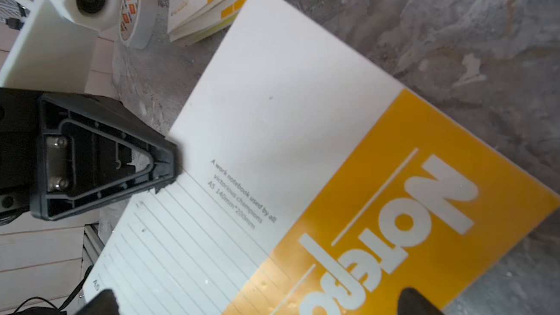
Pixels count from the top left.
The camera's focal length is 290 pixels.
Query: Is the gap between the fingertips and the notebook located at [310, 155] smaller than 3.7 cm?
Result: no
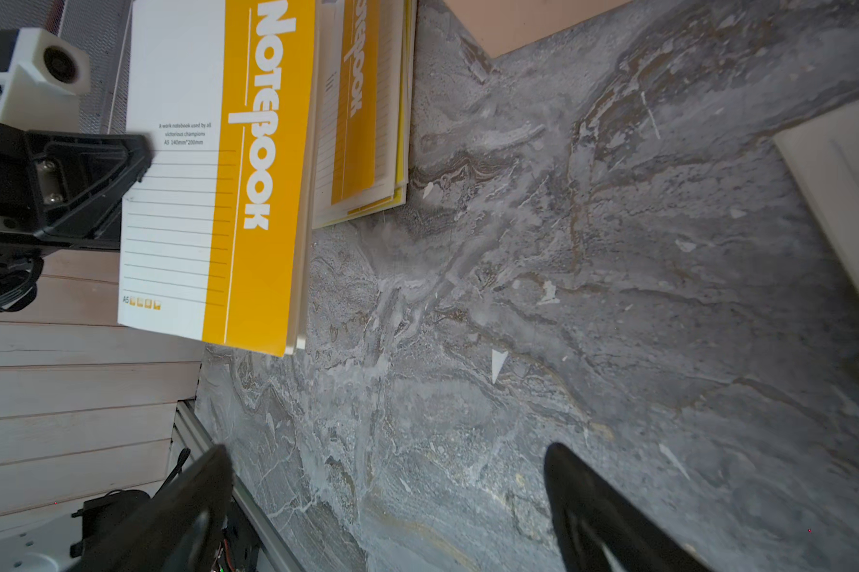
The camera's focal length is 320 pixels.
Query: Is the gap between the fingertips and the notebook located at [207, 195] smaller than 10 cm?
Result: no
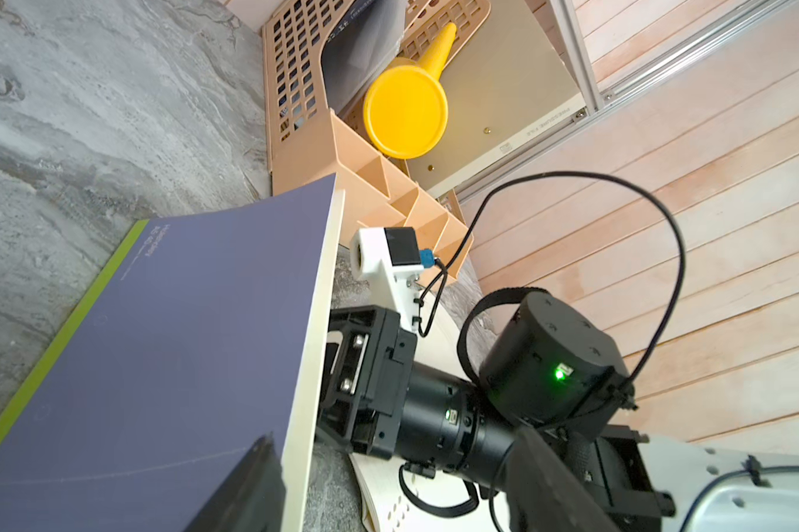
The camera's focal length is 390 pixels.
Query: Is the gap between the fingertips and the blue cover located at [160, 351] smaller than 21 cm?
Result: yes
